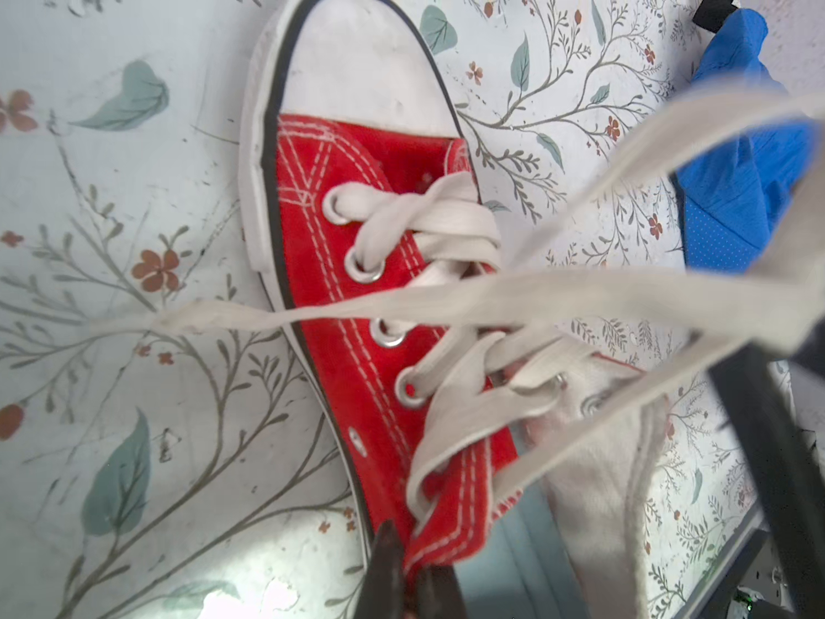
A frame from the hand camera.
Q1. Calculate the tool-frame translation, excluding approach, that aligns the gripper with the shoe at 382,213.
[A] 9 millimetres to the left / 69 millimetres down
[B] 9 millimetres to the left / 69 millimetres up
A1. [B] 9 millimetres to the left / 69 millimetres up

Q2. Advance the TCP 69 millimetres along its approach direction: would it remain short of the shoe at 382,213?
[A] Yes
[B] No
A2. [B] No

